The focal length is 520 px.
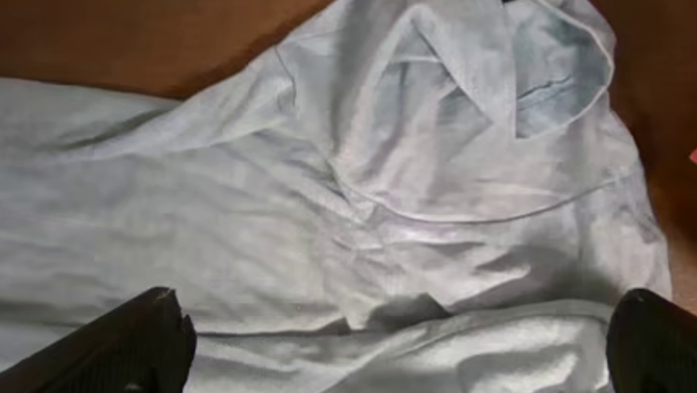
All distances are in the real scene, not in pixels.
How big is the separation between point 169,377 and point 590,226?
0.714ft

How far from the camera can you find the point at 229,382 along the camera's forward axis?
0.955ft

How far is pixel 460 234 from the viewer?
0.270 m

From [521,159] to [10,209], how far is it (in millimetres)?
285

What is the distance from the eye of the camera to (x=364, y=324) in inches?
11.02

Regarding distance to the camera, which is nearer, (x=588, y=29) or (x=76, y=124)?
(x=588, y=29)

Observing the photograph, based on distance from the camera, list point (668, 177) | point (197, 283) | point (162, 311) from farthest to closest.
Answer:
point (197, 283) > point (668, 177) > point (162, 311)

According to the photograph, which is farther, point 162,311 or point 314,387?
point 314,387

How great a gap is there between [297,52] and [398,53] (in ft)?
0.215

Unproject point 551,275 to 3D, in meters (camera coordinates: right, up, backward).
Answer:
(0.106, -0.041, -0.262)

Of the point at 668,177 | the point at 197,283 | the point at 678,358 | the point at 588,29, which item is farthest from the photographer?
the point at 197,283

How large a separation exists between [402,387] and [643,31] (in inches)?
8.88

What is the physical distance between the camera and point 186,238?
29.5 centimetres

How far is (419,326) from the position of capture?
274 mm

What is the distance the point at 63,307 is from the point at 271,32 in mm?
193

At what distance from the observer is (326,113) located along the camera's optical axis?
11.08 inches

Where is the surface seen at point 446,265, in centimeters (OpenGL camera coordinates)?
(5.2, -3.6, -27.2)

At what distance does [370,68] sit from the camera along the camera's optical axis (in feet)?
0.816

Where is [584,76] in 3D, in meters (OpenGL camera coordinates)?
(0.115, 0.059, -0.243)

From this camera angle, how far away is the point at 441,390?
10.66 inches

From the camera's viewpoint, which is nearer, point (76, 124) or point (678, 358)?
point (678, 358)

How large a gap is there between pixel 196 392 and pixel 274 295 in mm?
69

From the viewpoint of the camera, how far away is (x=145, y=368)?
0.296 feet
